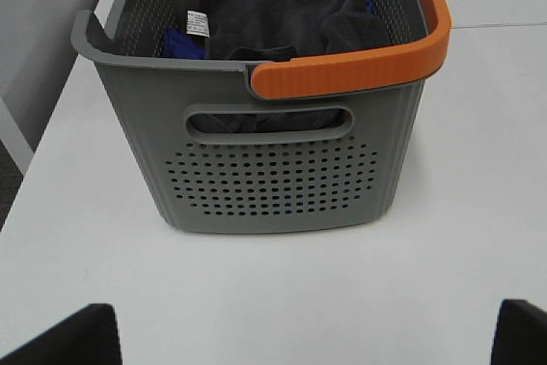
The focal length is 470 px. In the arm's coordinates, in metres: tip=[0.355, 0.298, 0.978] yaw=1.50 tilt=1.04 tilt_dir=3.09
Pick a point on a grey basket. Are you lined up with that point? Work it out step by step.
Grey basket: at (280, 164)
Going straight down, the gripper lands: below the image
Gap right in the image ≈ -0.023 m
Gap up in the image ≈ 0.210 m
Image right, in the arm's axes = (cos(yaw), sin(yaw)) = (cos(1.50), sin(1.50)) = (0.071, 0.997)
Image up, in the arm's axes = (-sin(yaw), cos(yaw)) = (-0.997, 0.071)
Move = gap right × image right + gap up × image up = -0.023 × (0.071, 0.997) + 0.210 × (-0.997, 0.071) = (-0.211, -0.008) m
Target = tip + move = (0.355, 0.298) + (-0.211, -0.008) = (0.144, 0.290) m
Length of the move = √((-0.211)² + (-0.008)²) = 0.211 m
Lined up (within 0.02 m)? 0.211 ≥ 0.02, so no
